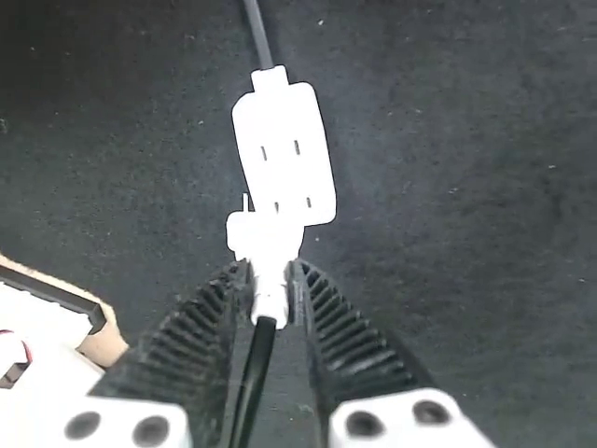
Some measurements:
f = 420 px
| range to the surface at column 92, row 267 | 19.9 cm |
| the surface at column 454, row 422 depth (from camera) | 7.4 cm |
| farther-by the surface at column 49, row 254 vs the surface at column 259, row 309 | 7.5 cm |
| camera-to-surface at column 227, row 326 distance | 10.2 cm |
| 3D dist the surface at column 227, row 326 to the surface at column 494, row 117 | 11.7 cm |
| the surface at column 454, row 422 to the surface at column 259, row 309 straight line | 6.2 cm |
